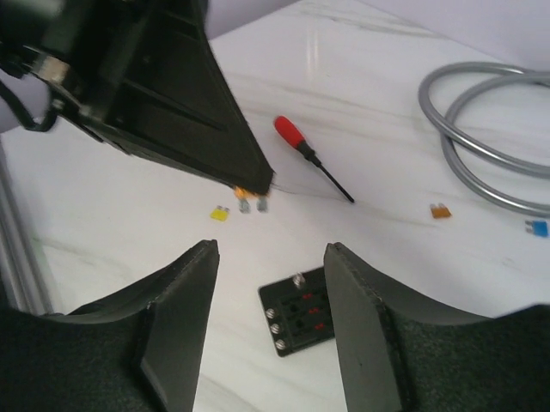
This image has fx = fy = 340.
Along the approach vector, what's the offset from the TCP to the yellow fuse near <220, 214>?
1: 0.171 m
2: 0.044 m
3: 0.070 m
4: 0.109 m
1

Operator question: is the yellow fuse near <220, 214> to the gripper's left in this view?
1: No
2: Yes
2

